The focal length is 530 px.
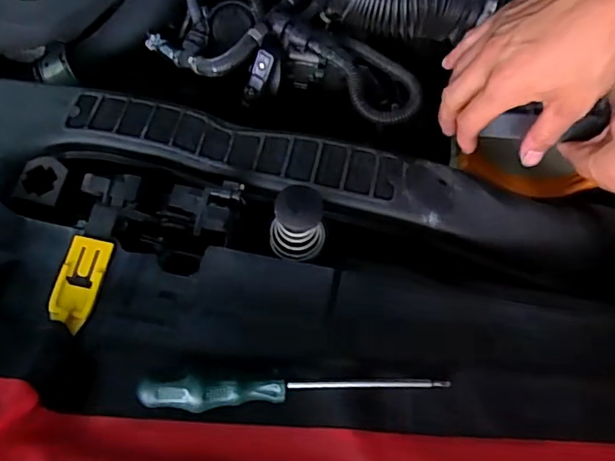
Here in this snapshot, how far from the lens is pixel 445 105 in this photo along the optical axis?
1.450 ft

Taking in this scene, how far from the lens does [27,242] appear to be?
1.280 feet

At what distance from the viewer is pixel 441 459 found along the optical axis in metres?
0.304

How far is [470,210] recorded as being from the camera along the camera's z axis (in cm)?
43.6

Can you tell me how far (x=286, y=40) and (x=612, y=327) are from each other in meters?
0.360

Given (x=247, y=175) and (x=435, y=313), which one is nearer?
(x=435, y=313)

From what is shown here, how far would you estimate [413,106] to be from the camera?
18.77 inches

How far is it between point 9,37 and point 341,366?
0.467m

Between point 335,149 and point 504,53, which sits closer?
point 504,53

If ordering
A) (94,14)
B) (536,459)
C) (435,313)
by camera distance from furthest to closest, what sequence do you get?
(94,14), (435,313), (536,459)

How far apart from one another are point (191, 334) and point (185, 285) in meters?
0.041

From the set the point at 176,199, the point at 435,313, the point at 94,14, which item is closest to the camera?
the point at 435,313

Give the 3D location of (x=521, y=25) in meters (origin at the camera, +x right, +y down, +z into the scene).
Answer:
(0.147, -0.141, 0.370)

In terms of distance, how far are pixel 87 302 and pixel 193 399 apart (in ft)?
0.344

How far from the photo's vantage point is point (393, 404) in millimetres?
320

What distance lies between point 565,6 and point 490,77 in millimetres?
62

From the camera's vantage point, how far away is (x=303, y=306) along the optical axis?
0.361m

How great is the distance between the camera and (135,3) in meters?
0.543

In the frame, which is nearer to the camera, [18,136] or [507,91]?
[507,91]

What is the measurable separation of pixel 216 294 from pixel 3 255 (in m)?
0.160

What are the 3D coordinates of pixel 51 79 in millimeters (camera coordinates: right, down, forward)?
(-264, -155, 550)

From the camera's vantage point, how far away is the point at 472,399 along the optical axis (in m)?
0.325

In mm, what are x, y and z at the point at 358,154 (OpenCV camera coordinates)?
(42, -62, 443)
